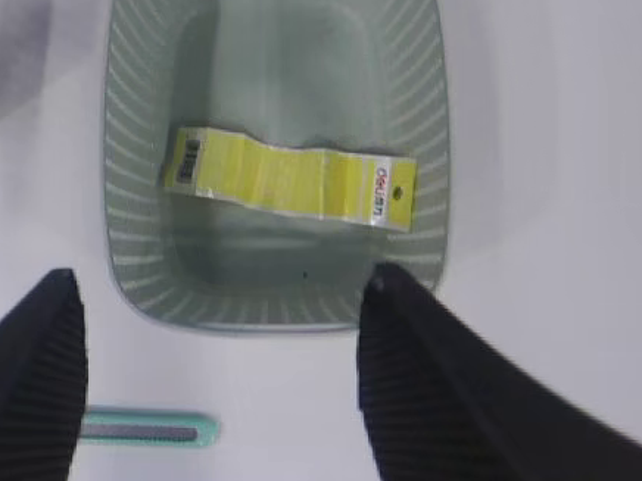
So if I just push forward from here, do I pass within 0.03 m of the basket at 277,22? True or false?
False
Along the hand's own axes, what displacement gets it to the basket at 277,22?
Right by 0.042 m, down by 0.043 m, forward by 0.317 m
